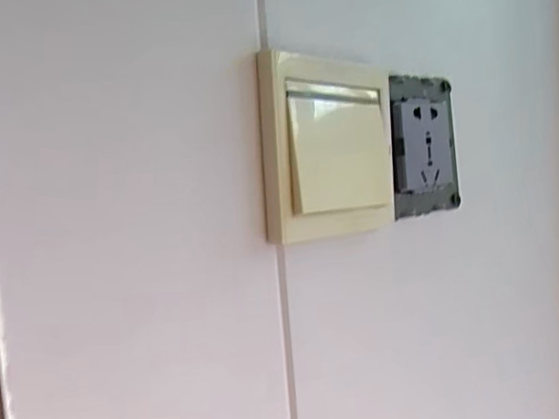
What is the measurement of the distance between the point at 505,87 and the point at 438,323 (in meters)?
0.212

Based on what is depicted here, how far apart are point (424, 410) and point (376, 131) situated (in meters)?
0.292

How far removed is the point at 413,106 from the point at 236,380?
0.615ft

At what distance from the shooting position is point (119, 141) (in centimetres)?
31.5

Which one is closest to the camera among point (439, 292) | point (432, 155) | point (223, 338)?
point (223, 338)

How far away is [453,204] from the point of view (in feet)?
1.146

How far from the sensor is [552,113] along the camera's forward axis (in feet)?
1.627

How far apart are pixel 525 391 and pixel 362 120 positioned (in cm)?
32.6

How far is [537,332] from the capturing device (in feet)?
1.513

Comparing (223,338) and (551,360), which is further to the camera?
(551,360)

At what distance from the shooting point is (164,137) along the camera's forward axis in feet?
0.992

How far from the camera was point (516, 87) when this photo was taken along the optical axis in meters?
0.470

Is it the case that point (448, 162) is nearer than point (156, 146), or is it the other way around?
point (156, 146)

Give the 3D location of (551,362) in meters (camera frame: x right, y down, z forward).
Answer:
(0.239, 0.135, 0.464)

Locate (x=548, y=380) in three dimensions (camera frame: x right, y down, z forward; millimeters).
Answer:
(237, 151, 463)

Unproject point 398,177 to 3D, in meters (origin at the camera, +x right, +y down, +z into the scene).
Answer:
(0.069, -0.018, 0.307)

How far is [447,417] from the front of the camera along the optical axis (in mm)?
468

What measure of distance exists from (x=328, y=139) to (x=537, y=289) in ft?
0.984

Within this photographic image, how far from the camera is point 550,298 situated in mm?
462

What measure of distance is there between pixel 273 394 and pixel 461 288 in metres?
0.214

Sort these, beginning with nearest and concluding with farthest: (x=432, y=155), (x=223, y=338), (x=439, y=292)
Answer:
(x=223, y=338), (x=432, y=155), (x=439, y=292)

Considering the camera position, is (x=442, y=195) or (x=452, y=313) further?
(x=452, y=313)

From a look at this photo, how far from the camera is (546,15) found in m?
0.493
